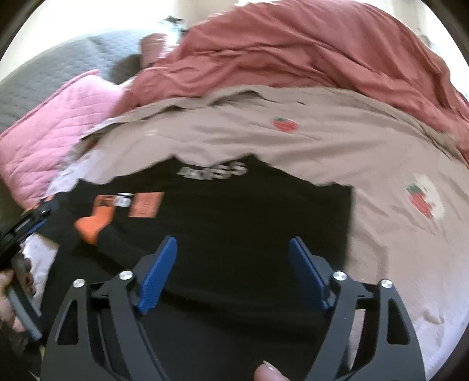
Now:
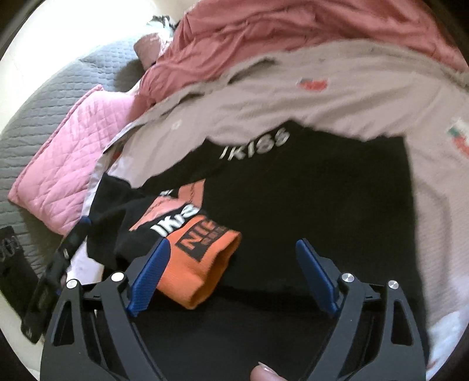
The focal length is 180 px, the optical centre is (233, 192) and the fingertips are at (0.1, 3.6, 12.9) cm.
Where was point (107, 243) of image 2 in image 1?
[64, 226]
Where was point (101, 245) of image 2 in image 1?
[59, 226]
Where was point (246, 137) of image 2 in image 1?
[208, 161]
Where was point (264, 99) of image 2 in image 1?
[235, 129]
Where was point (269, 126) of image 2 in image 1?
[232, 156]
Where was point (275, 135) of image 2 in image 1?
[234, 165]
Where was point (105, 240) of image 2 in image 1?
[63, 222]
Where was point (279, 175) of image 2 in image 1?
[228, 202]
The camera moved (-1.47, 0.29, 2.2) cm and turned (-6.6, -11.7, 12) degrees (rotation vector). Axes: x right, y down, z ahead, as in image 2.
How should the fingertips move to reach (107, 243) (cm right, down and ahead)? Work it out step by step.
In image 1: (64, 226)
Lens distortion: too large to triangulate
Depth ≈ 18.6 cm
Right of the camera ≈ -16.5 cm
Down from the camera ≈ 6.7 cm
Offset = (right, down, depth) - fingertips = (-16.5, 6.7, 18.6) - (0.1, 3.6, 12.9) = (-16.6, 3.1, 5.7) cm
Between the fingers? no
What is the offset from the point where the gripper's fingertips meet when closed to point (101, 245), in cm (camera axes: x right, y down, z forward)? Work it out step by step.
In image 1: (59, 226)
Lens distortion: too large to triangulate
Depth ≈ 18.6 cm
Right of the camera ≈ -17.6 cm
Down from the camera ≈ 7.1 cm
Offset = (right, down, depth) - fingertips = (-17.6, 7.1, 18.6) - (0.1, 3.6, 12.9) = (-17.7, 3.5, 5.7) cm
Between the fingers? no
